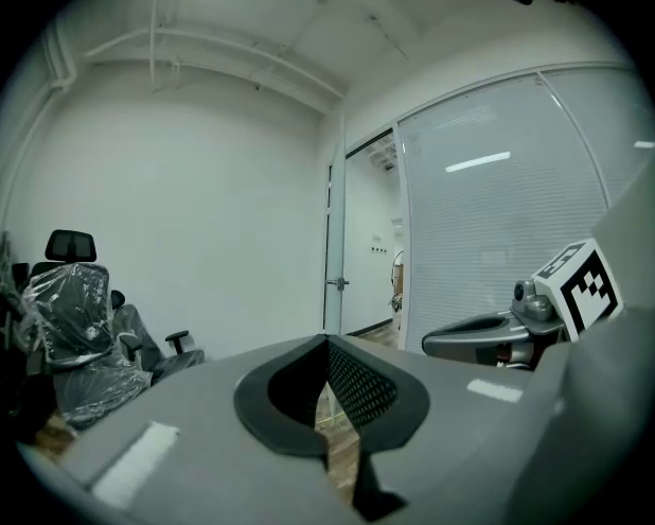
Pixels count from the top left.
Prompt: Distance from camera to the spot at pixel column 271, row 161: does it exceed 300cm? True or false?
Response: false

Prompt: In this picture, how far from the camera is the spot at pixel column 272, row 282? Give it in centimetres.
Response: That's 149.3cm.

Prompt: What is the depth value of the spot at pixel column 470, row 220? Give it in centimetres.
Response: Close to 67.9cm.

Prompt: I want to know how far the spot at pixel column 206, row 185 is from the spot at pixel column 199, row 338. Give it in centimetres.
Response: Roughly 134.9cm in a straight line.

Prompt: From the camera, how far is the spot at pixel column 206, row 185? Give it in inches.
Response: The spot at pixel column 206, row 185 sits about 44.3in away.

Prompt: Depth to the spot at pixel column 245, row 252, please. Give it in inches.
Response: Looks like 53.1in.

